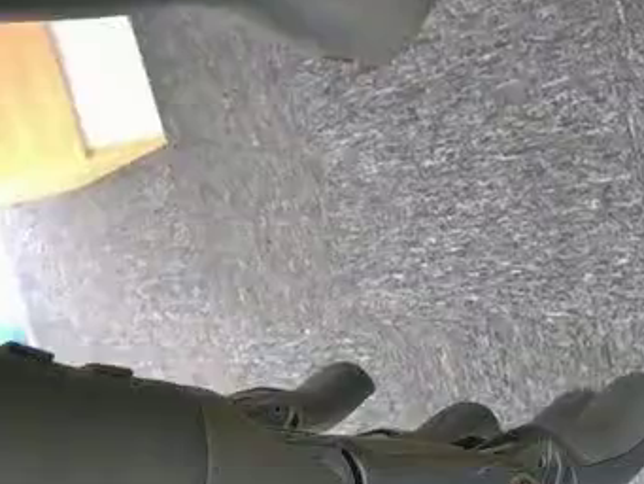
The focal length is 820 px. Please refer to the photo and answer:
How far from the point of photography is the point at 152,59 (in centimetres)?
136.3

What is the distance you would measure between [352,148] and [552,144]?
0.309 m

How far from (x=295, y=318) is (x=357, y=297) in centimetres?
17.4

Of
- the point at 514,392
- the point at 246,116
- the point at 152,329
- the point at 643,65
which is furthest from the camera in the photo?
the point at 152,329

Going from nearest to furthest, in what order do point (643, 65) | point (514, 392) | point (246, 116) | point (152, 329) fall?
point (643, 65)
point (514, 392)
point (246, 116)
point (152, 329)

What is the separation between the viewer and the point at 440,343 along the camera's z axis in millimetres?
959

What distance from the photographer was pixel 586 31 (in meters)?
0.686

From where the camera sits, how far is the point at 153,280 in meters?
1.605

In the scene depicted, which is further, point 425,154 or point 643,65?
point 425,154

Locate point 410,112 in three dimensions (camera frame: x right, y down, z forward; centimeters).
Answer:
(10.0, -14.1, 90.2)

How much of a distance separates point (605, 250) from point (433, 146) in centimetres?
23.5

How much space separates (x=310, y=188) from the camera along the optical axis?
3.591 ft

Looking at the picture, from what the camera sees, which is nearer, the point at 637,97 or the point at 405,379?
the point at 637,97

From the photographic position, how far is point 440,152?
2.870 ft

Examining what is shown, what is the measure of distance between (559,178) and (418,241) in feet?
0.755

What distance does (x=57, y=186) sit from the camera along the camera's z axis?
5.287ft

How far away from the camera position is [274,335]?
128.4 centimetres

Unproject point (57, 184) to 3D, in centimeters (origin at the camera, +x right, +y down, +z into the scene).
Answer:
(-46.8, -10.1, 157.3)

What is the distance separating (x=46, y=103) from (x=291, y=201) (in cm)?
52.6

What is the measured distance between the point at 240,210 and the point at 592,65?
68.4cm

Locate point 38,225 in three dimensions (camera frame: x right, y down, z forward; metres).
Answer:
(-0.661, -0.034, 2.071)

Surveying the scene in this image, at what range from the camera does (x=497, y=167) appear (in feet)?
2.674

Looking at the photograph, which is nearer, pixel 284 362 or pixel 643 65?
pixel 643 65
